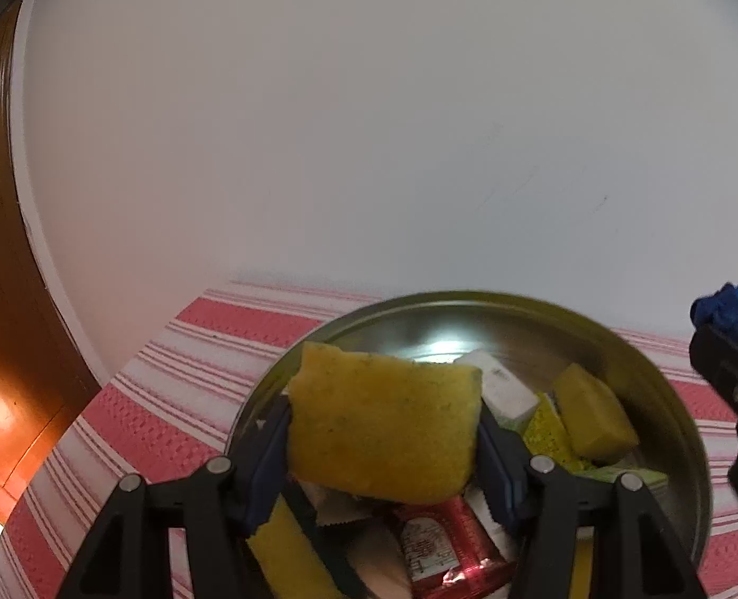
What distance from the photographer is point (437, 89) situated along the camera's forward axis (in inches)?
9.26

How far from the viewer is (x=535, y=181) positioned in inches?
9.74

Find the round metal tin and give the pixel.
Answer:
(670, 408)

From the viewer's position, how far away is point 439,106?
9.60 inches

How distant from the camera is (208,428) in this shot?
0.724 feet

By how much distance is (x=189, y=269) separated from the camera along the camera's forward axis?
1.511 feet

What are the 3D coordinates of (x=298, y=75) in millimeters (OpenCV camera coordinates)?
(-72, -227, 264)

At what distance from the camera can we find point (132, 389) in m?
0.254

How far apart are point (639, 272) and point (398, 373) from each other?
0.305 metres

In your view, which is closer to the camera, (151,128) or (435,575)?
(435,575)

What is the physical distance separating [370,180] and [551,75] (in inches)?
7.92

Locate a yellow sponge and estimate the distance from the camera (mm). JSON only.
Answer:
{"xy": [385, 429], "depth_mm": 91}

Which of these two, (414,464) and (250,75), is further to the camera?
(250,75)

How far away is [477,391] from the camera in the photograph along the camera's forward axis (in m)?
0.093

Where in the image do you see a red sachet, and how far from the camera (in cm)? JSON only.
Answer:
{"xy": [443, 550], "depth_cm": 11.5}

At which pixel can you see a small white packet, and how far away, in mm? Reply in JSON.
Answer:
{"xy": [501, 389], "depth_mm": 146}

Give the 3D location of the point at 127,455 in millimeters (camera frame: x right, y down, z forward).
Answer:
(-202, 125, 188)

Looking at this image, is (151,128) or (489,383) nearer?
(489,383)

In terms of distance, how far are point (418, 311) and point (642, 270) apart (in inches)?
9.54

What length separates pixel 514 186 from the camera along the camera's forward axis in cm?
25.7

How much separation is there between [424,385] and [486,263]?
0.240 m
